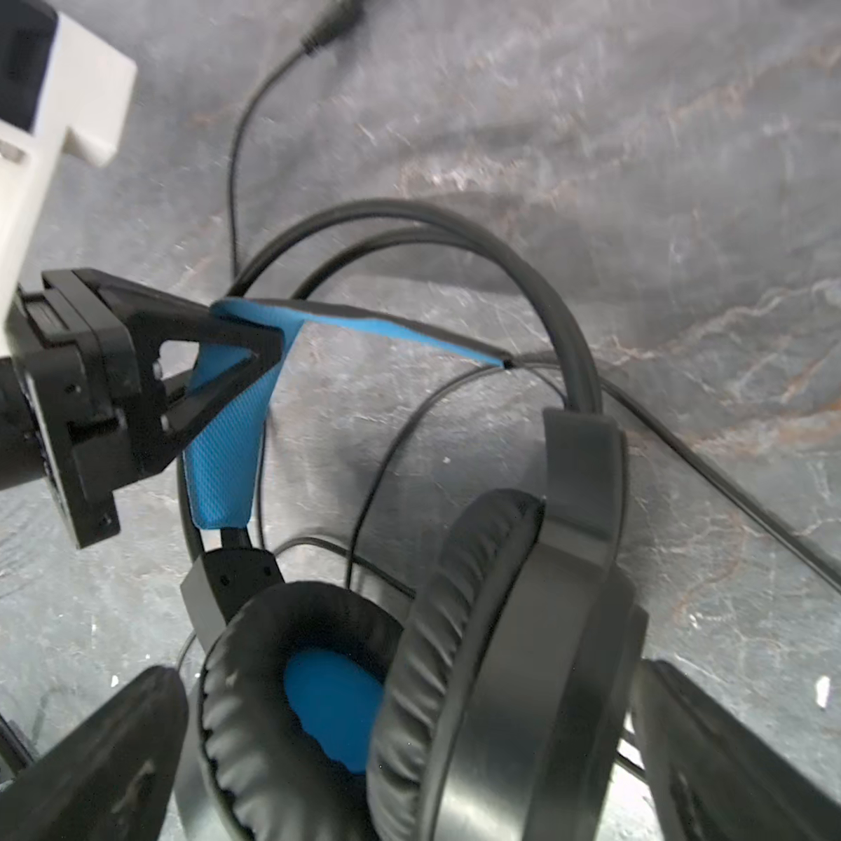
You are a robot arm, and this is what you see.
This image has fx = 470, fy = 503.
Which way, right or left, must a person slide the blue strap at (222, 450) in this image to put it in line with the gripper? right
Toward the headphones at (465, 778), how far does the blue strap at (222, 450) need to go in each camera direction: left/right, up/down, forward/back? right: 95 mm, down: 53 mm, back: 120 mm
